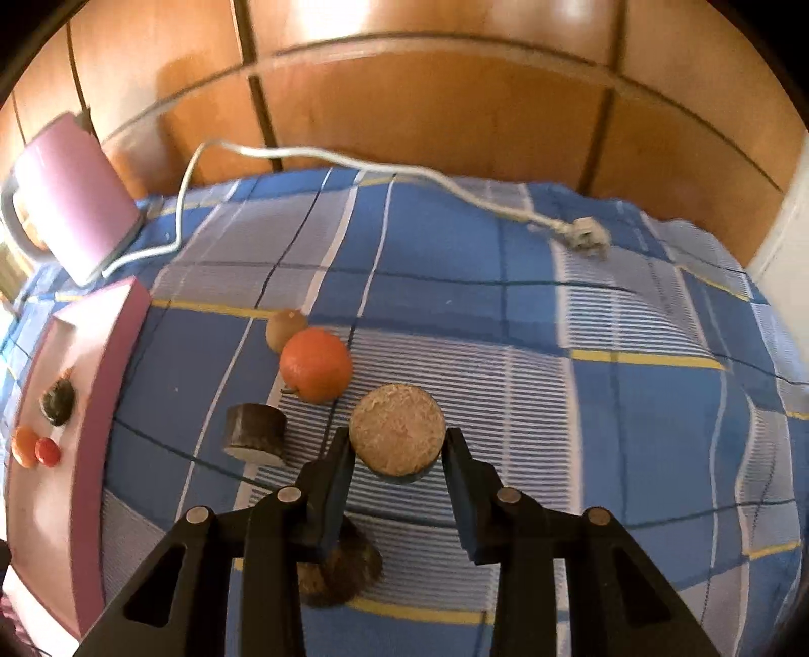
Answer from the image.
Straight-line distance, the small orange at <316, 363> to the blue plaid cloth at <638, 382>: 19.0 cm.
From the viewpoint of this photo, the blue plaid cloth at <638, 382> is 15.1 cm away.
The width across the small orange at <316, 363> works out to 3.6 cm.
The camera sees the small orange at <316, 363> at a depth of 14.2 cm.
